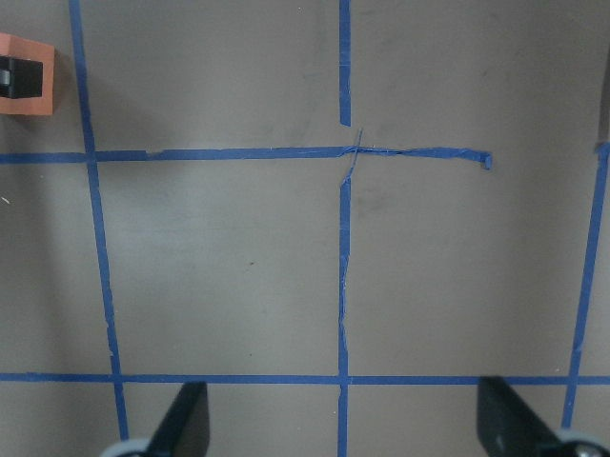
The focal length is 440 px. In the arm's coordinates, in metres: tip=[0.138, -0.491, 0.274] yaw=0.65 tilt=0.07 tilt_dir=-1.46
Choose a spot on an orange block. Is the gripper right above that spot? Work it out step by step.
Orange block: at (13, 47)
Spot straight below the gripper: (331, 243)
Error right in the picture ≈ -0.251 m
Error up in the picture ≈ 0.176 m
Picture right, in the arm's axes = (cos(yaw), sin(yaw)) = (cos(0.65), sin(0.65)) = (0.796, 0.605)
Picture up, in the arm's axes = (-sin(yaw), cos(yaw)) = (-0.605, 0.796)
Move = error right · picture right + error up · picture up = -0.251 · (0.796, 0.605) + 0.176 · (-0.605, 0.796) = (-0.306, -0.012) m
New position = tip + move = (0.138, -0.491) + (-0.306, -0.012) = (-0.168, -0.503) m
Distance to move = √((-0.306)² + (-0.012)²) = 0.306 m
Lined up (within 0.02 m)? 0.306 ≥ 0.02, so no
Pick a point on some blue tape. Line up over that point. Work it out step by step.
Blue tape: at (583, 295)
Spot straight below the gripper: (331, 243)
Error right in the picture ≈ 0.250 m
Error up in the picture ≈ -0.057 m
Picture right, in the arm's axes = (cos(yaw), sin(yaw)) = (cos(0.65), sin(0.65)) = (0.796, 0.605)
Picture up, in the arm's axes = (-sin(yaw), cos(yaw)) = (-0.605, 0.796)
Move = error right · picture right + error up · picture up = 0.250 · (0.796, 0.605) + (-0.057) · (-0.605, 0.796) = (0.233, 0.106) m
New position = tip + move = (0.138, -0.491) + (0.233, 0.106) = (0.371, -0.385) m
Distance to move = √(0.233² + 0.106²) = 0.256 m
Lined up before moving (within 0.02 m)? 0.256 ≥ 0.02, so no
